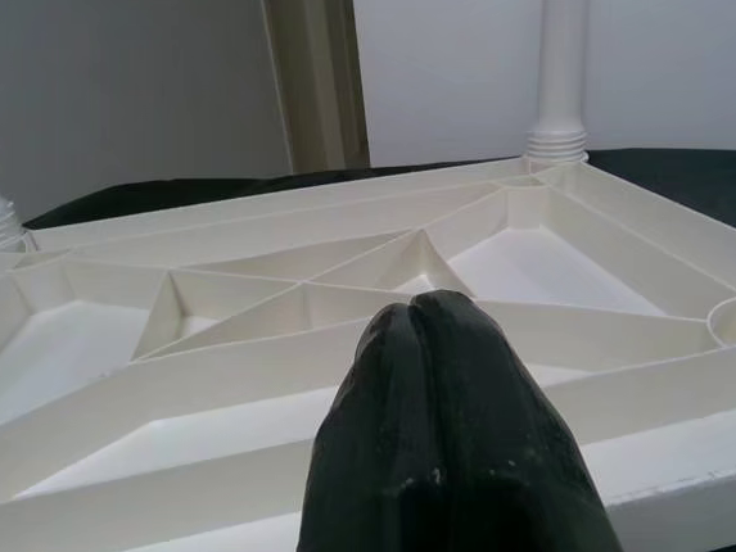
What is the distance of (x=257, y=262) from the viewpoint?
328mm

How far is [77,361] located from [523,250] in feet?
0.92

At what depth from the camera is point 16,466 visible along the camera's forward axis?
0.20 m

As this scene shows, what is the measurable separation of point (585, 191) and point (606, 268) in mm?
86

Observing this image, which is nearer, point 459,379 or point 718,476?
point 459,379

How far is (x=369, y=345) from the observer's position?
0.08 meters

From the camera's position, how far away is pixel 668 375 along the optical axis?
0.615 feet

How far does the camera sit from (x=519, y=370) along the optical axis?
0.07 m

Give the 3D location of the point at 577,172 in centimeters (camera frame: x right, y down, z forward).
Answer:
(15.8, -7.8, 39.0)

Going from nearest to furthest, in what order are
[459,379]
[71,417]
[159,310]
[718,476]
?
[459,379], [718,476], [71,417], [159,310]

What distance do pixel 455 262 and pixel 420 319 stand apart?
0.26m

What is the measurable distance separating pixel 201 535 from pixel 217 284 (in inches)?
6.18

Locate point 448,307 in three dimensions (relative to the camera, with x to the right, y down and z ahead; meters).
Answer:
(0.013, 0.005, 0.085)

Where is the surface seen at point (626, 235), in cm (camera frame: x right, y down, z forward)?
(15.0, -2.4, 29.9)

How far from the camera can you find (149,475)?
0.16 metres

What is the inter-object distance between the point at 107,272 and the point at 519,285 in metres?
0.26

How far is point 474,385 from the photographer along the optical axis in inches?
2.60

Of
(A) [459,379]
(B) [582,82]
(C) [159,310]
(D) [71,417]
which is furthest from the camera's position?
(B) [582,82]

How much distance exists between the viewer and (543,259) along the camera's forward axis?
1.107ft

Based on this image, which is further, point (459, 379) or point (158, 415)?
point (158, 415)

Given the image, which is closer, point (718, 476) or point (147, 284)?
point (718, 476)

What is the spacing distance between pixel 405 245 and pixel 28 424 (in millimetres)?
209

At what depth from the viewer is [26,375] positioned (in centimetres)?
28.1
